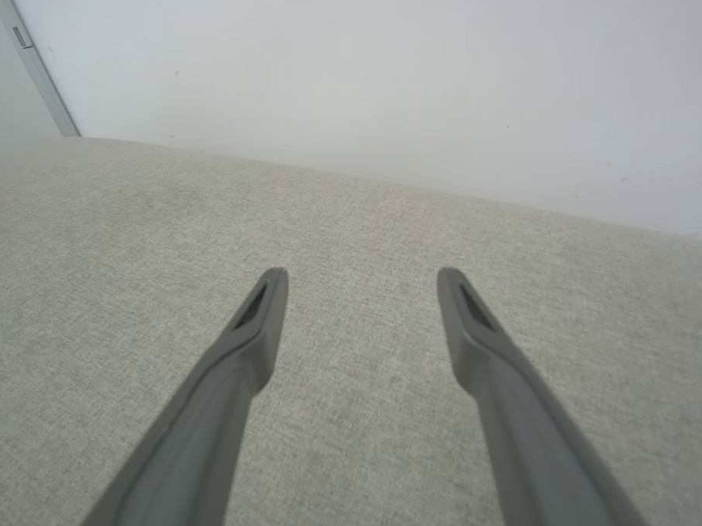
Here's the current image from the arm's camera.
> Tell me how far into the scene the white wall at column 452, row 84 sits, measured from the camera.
Approximately 41.2 cm.
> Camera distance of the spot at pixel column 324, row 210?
The depth is 29.7 cm.
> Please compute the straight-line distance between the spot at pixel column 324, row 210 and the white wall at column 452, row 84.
About 23.7 cm, straight-line.
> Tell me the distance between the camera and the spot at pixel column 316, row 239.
It's 26.2 cm away.
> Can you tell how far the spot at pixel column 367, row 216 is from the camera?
The depth is 29.0 cm.
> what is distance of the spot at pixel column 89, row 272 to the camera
Roughly 24.3 cm.
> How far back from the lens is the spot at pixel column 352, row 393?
Approximately 16.9 cm.
